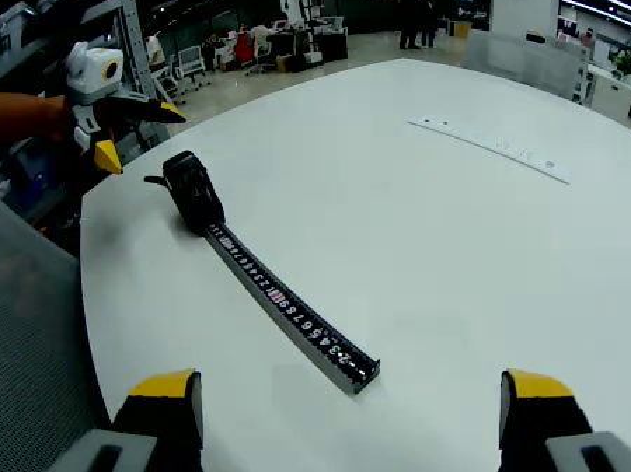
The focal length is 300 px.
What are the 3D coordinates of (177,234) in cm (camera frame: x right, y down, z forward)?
(-17.6, -0.2, 34.9)

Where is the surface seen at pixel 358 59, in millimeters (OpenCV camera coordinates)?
(603, -2823, 4099)

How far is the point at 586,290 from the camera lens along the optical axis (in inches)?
7.62

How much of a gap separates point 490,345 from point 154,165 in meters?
0.621

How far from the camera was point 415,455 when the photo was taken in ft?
0.470

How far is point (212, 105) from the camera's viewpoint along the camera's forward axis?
131.94 inches

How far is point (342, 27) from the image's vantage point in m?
4.511

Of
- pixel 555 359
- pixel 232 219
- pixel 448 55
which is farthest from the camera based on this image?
pixel 448 55

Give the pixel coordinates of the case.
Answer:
(188, 191)

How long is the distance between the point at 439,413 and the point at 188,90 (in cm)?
555.5

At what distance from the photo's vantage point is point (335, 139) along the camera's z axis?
47.6 cm

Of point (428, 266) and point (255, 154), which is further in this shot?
point (255, 154)

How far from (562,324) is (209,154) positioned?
57.1cm

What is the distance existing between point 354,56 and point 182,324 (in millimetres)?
5167

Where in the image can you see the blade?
(292, 308)

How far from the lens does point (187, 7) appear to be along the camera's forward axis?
175.36 inches

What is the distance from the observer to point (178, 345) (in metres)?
0.232

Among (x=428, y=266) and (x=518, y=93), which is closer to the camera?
(x=428, y=266)

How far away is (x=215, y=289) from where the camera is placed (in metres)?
0.275
